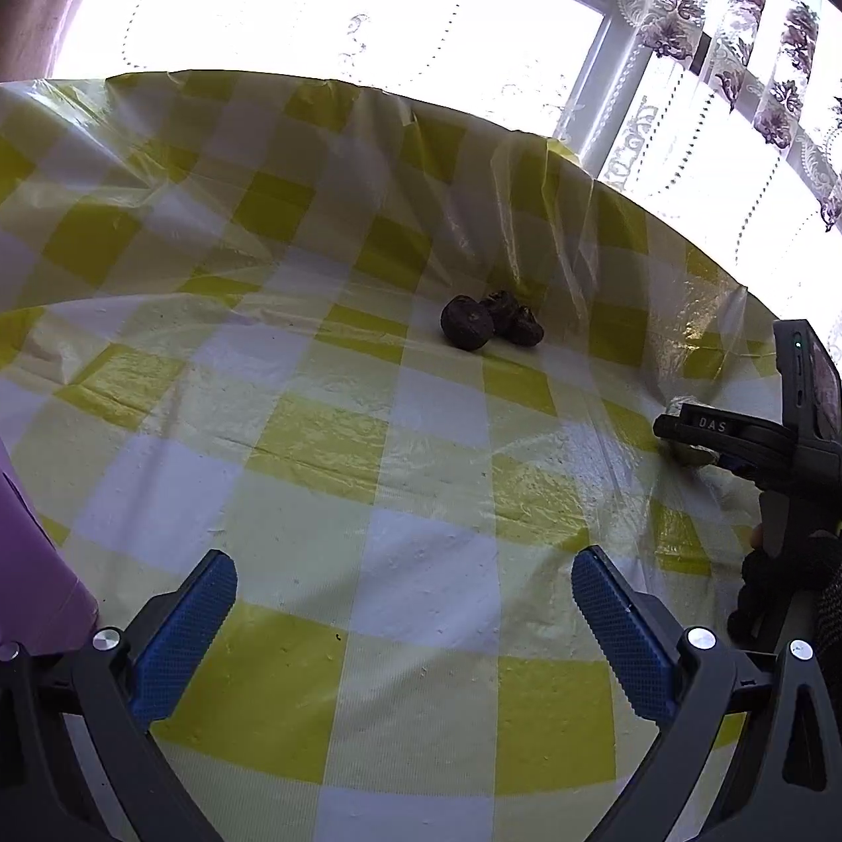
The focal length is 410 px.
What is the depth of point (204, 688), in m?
0.097
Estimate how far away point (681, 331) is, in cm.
33.2
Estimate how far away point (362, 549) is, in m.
0.153
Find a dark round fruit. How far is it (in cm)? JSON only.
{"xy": [467, 324], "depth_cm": 28.3}
